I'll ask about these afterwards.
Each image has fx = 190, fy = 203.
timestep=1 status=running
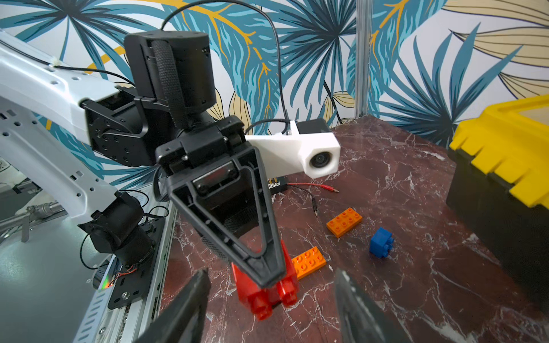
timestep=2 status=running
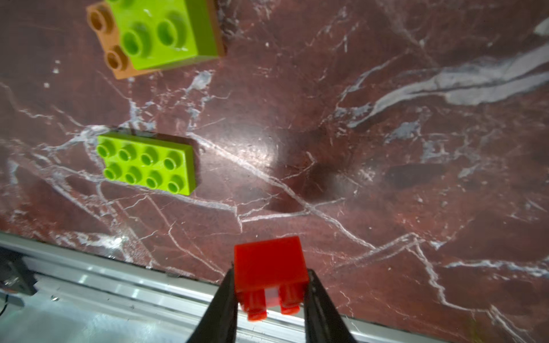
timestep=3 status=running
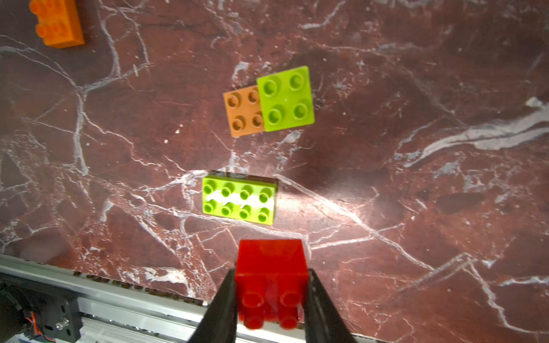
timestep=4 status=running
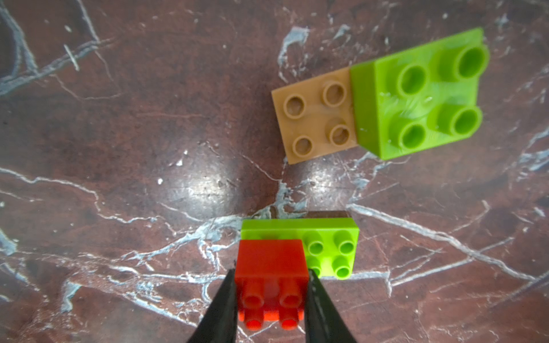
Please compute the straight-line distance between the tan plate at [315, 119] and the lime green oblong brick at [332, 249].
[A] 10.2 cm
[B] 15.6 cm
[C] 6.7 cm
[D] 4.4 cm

[C] 6.7 cm

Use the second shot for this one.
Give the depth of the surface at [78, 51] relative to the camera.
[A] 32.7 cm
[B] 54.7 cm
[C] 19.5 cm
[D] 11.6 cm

[D] 11.6 cm

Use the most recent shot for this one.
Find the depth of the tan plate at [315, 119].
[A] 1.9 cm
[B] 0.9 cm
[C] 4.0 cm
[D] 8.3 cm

[D] 8.3 cm

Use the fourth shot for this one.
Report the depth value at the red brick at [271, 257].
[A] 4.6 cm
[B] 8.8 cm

[B] 8.8 cm

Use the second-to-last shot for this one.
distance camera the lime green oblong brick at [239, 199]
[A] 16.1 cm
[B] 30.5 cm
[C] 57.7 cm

[A] 16.1 cm

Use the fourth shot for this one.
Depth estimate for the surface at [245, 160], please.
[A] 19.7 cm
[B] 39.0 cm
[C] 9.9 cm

[C] 9.9 cm

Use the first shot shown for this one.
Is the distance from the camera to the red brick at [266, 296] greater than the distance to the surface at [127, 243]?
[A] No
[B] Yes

[A] No

